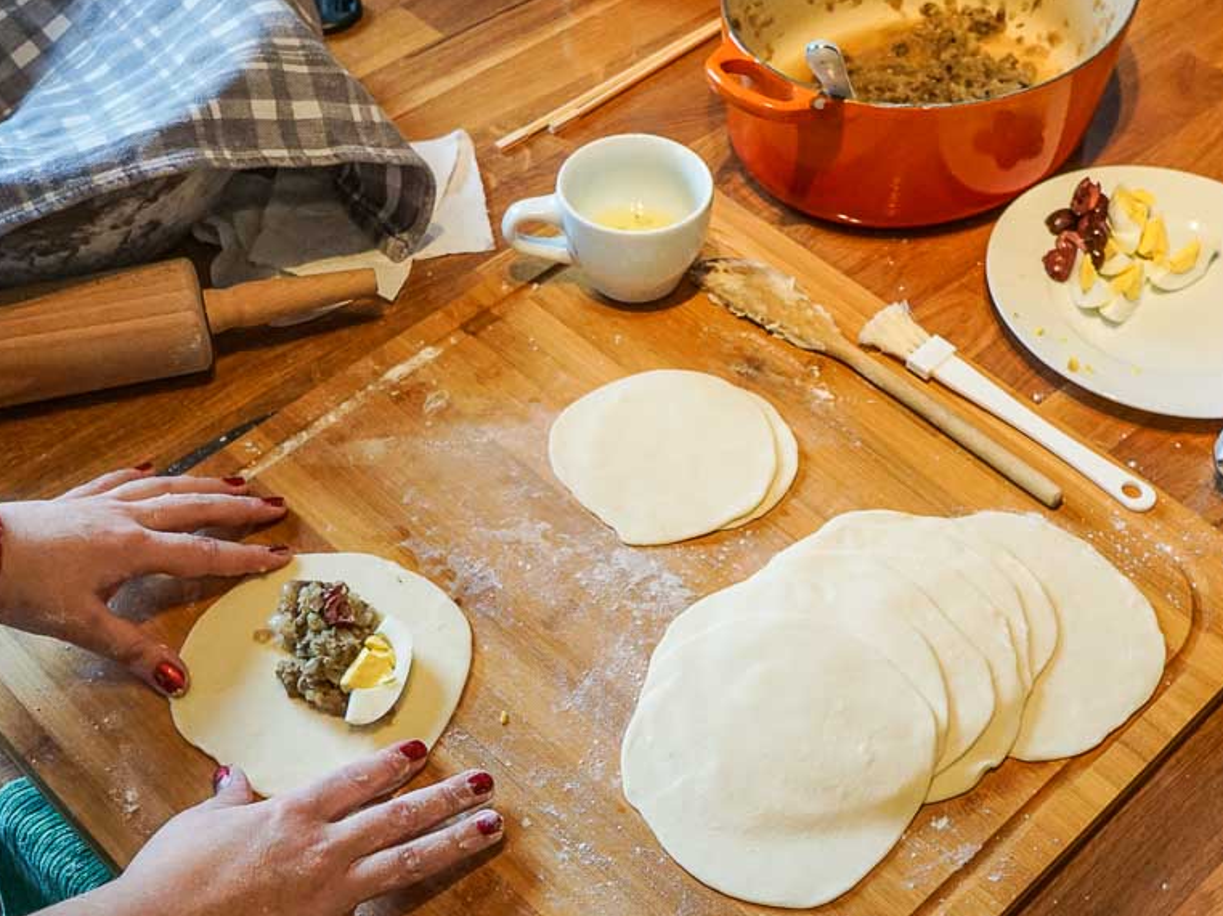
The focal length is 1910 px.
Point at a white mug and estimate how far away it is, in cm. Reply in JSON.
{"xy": [620, 207], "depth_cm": 110.3}
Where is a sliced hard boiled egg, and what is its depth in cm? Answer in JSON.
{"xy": [377, 672], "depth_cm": 93.8}
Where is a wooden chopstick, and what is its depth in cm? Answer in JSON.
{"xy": [612, 85], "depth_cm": 123.2}
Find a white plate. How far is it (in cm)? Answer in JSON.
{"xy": [1167, 328], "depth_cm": 106.8}
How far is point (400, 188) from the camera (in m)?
1.119
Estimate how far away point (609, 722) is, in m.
0.935
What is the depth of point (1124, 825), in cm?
91.3
